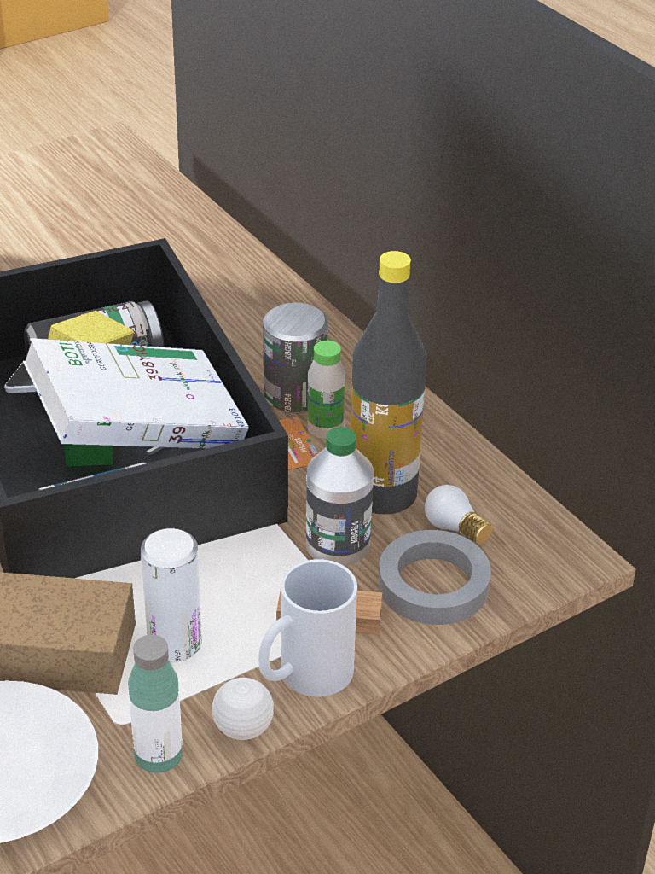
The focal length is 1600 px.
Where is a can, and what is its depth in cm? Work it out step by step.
Position in the image: (172, 591)
Opposite edges: (144, 597), (200, 593)
Size in pixels = sqrt((200 - 144)^2 + (597 - 593)^2) = 56 px
Real size ≈ 5.3 cm
Distance = focal length * real size / size in pixels = 1600 * 5.3 / 56 = 151.4 cm
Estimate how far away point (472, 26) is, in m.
1.75
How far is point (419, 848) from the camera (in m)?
2.38
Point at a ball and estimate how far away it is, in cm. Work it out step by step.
Position in the image: (242, 708)
Opposite edges: (212, 708), (273, 708)
Size in pixels = 273 - 212 = 61 px
Real size ≈ 5.5 cm
Distance = focal length * real size / size in pixels = 1600 * 5.5 / 61 = 144.3 cm
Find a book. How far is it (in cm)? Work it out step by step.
Position in the image: (132, 395)
Opposite edges: (36, 390), (235, 403)
Size in pixels = sqrt((235 - 36)^2 + (403 - 390)^2) = 199 px
Real size ≈ 20.8 cm
Distance = focal length * real size / size in pixels = 1600 * 20.8 / 199 = 167.2 cm
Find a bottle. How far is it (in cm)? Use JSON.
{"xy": [326, 389], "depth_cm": 178.1}
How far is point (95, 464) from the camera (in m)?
1.78
